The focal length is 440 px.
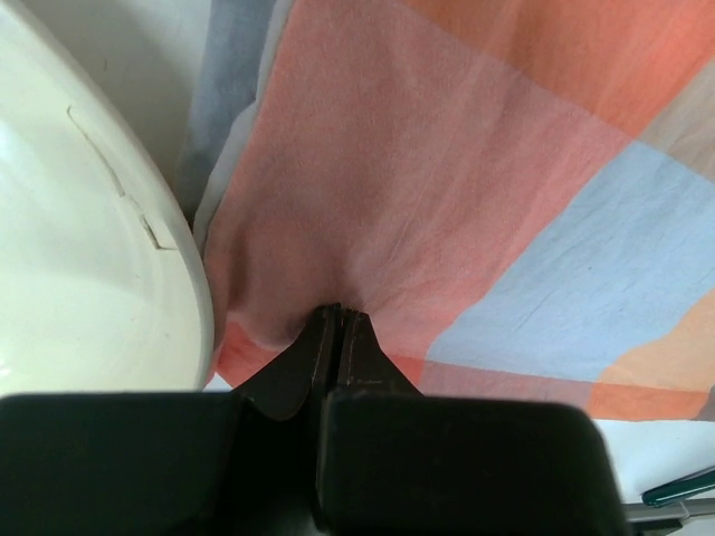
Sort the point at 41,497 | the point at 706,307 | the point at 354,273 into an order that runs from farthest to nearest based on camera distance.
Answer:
the point at 706,307
the point at 354,273
the point at 41,497

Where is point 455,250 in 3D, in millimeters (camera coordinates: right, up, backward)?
(32, 7, -142)

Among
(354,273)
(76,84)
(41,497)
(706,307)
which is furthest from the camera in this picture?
(706,307)

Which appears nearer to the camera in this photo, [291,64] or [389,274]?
[291,64]

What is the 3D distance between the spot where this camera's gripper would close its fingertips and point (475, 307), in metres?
0.054

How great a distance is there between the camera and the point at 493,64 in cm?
10.3

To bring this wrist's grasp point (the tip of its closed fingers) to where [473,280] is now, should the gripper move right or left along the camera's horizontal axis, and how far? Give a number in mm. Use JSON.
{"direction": "right", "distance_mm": 47}

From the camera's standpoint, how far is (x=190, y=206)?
111 mm

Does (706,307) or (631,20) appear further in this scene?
(706,307)

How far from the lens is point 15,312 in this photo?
0.402ft

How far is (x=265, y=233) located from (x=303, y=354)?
38 millimetres

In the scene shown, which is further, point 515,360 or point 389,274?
point 515,360

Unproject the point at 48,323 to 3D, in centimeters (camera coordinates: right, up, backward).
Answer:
(-9.1, -1.5, -12.7)

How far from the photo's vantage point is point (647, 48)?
107 mm

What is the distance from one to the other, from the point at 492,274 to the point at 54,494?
14.2cm

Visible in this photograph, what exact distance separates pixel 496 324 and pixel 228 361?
0.342 ft

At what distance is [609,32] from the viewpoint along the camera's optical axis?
0.103 metres

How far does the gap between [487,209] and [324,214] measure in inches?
1.97

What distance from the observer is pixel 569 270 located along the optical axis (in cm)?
16.1

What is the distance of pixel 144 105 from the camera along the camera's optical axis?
91mm

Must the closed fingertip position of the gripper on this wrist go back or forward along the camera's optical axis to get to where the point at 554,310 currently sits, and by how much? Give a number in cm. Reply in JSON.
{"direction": "forward", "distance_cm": 2.8}

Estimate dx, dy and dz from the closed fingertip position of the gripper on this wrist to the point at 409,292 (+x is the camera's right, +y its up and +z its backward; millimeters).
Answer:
(24, 10, -1)

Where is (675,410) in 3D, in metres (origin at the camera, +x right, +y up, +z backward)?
(0.191, -0.083, -0.260)

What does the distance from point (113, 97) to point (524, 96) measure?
9.5cm

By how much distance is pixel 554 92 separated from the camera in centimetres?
11.2

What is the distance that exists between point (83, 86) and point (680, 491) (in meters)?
0.566

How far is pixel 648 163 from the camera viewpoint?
133mm
